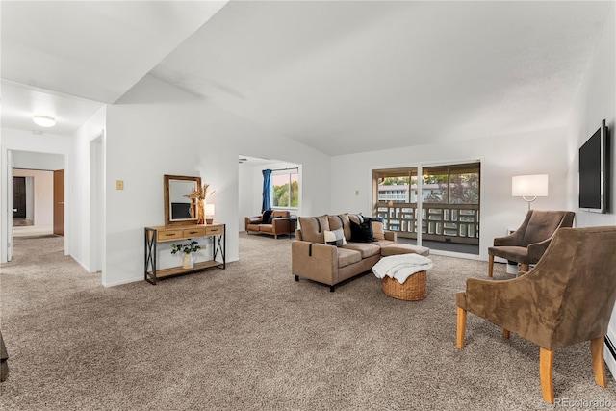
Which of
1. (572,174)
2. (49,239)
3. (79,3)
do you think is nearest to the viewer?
(79,3)

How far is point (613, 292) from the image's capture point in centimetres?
164

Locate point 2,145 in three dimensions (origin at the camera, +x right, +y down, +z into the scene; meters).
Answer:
(-5.28, -1.03, 4.80)

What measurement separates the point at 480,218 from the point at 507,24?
3578 mm

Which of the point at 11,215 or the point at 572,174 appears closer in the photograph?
the point at 572,174

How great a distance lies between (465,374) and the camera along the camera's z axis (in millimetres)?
1844

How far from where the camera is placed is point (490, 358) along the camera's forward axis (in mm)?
2037

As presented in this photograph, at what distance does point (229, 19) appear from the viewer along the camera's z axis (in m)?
2.65

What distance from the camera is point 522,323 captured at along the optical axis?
1.72 metres

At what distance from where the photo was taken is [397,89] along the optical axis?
151 inches

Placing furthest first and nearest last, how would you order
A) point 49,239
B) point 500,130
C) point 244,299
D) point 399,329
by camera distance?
point 49,239
point 500,130
point 244,299
point 399,329

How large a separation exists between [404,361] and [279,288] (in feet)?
6.34

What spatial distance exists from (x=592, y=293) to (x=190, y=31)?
126 inches

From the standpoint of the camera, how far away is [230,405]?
157cm

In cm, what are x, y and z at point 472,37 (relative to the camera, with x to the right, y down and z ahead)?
(156, -160, 264)

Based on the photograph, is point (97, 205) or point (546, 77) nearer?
point (546, 77)

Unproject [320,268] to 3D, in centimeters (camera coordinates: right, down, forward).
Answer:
(16, 79, 353)

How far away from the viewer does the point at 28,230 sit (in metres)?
8.83

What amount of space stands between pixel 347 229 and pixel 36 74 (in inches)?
167

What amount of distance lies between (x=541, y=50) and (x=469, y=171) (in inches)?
114

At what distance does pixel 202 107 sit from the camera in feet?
15.2

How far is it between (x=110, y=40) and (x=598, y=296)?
151 inches

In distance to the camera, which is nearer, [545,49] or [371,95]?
[545,49]
